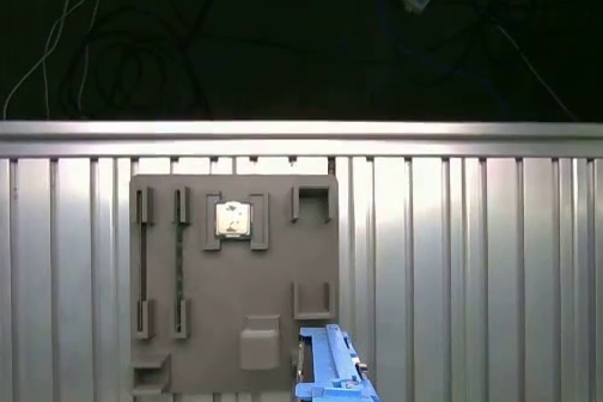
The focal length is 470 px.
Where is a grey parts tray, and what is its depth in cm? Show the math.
Pixel: (235, 251)
Endpoints: (234, 175), (234, 391)
Size in pixels = 391 - 175 = 216 px
Actual size: about 21.6 cm
Depth = focal length * actual size / size in pixels = 470 * 21.6 / 216 = 47.0 cm
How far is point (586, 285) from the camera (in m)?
0.501
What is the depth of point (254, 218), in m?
0.461
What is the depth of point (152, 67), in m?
1.291
